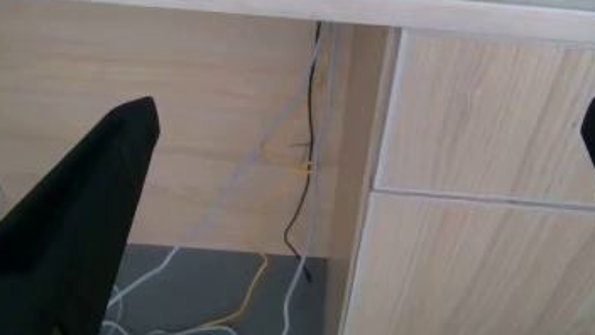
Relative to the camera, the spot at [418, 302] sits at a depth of 19.4 inches.
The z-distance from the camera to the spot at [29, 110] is 42.2 inches.
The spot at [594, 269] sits 17.2 inches from the camera.
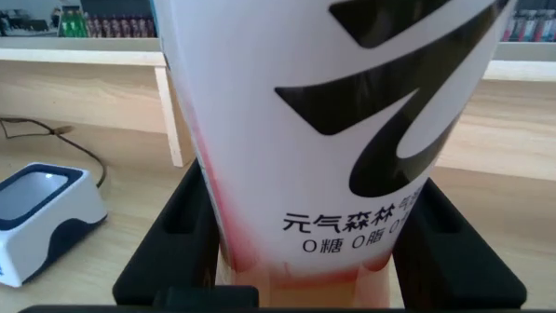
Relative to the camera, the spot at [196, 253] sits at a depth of 2.9 inches.
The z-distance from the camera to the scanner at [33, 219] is 11.6 inches.
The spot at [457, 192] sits 15.7 inches from the camera.
